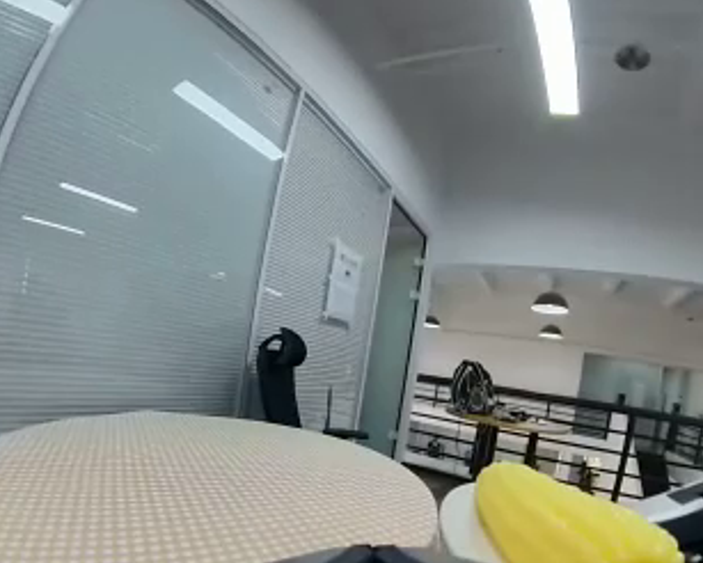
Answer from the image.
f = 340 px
real distance the spot at (330, 383) to the spot at (340, 266): 0.72 m
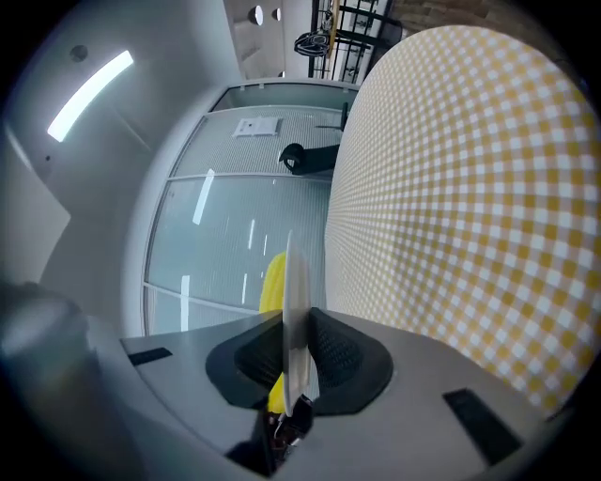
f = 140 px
real distance the spot at (238, 259) to the spot at (391, 321): 1.00 m
